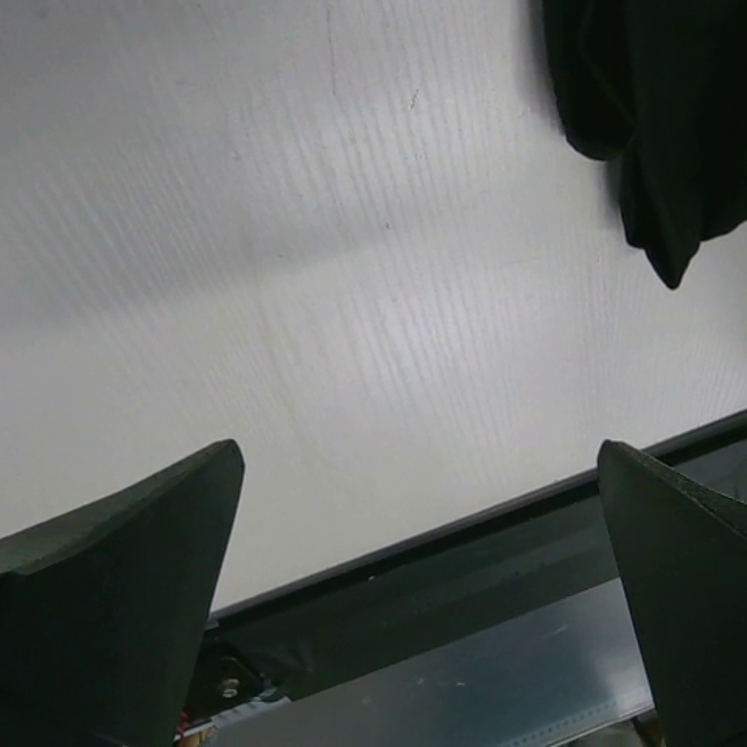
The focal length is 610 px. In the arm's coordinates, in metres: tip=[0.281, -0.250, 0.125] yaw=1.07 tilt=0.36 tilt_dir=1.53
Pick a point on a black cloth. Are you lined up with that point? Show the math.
Black cloth: at (725, 101)
Going straight down, the gripper lands at: (326, 247)
Gap right in the picture ≈ 0.143 m
Gap up in the picture ≈ 0.045 m
Picture right, in the arm's axes = (cos(yaw), sin(yaw)) = (cos(1.07), sin(1.07)) = (0.480, 0.877)
Picture up, in the arm's axes = (-sin(yaw), cos(yaw)) = (-0.877, 0.480)
Move = gap right * picture right + gap up * picture up = 0.143 * (0.480, 0.877) + 0.045 * (-0.877, 0.480) = (0.029, 0.147) m
Target = tip + move = (0.281, -0.250) + (0.029, 0.147) = (0.310, -0.103) m
Distance to move = sqrt(0.029^2 + 0.147^2) = 0.150 m
Lined up (within 0.02 m)? 0.150 >= 0.02, so no
